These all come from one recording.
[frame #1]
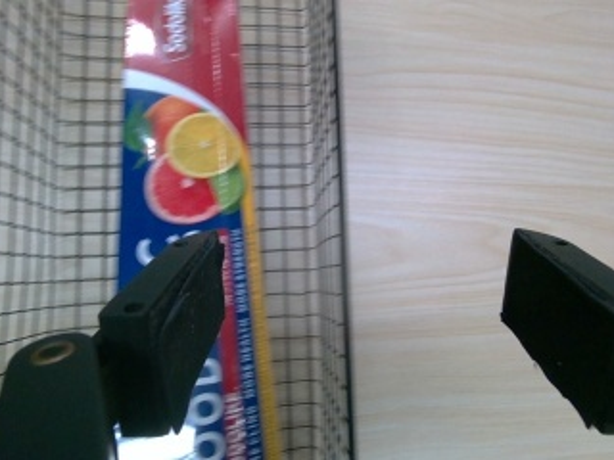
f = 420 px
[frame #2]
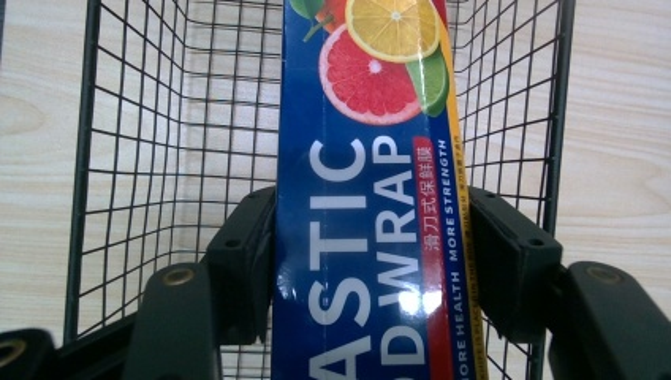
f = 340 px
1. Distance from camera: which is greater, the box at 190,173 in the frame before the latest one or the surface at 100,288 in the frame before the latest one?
surface at 100,288 in the frame before the latest one
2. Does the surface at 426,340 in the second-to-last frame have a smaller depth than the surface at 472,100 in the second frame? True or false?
false
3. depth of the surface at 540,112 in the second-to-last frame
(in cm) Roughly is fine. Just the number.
29
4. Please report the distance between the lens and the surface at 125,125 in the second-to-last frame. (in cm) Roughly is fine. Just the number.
17
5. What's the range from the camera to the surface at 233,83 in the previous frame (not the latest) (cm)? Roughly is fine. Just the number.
18
